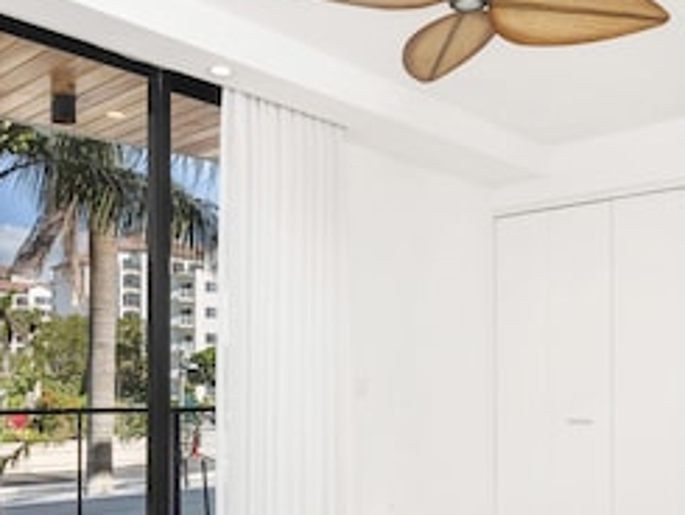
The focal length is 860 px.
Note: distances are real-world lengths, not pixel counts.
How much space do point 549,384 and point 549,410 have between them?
17 cm

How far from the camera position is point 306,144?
457 centimetres

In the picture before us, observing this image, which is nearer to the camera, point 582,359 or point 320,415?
point 320,415

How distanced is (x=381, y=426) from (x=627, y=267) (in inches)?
71.8

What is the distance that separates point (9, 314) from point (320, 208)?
1.62 m

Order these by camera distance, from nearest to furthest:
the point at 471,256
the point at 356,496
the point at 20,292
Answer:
the point at 20,292
the point at 356,496
the point at 471,256

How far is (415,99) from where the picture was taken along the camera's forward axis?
4816 millimetres

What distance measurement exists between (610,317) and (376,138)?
1.84m

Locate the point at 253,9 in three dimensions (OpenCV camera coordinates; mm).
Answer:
(-370, -1029, 3892)

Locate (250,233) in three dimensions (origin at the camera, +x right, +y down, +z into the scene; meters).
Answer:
(-0.44, -0.10, 4.24)

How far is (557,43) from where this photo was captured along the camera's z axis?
3.03 metres

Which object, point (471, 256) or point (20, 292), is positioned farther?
point (471, 256)

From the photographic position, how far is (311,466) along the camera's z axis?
4350mm

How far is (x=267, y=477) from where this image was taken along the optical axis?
414 centimetres

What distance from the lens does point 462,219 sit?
581 cm

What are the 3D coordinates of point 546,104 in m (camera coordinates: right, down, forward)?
(1.16, -0.83, 4.95)

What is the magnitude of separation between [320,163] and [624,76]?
1.63m

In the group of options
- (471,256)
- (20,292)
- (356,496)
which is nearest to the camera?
(20,292)

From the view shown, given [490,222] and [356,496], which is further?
[490,222]

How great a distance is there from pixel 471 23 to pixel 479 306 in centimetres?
308

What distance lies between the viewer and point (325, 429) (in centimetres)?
444

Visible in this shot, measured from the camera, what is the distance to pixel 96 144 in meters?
4.28

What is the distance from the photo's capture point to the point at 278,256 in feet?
14.3
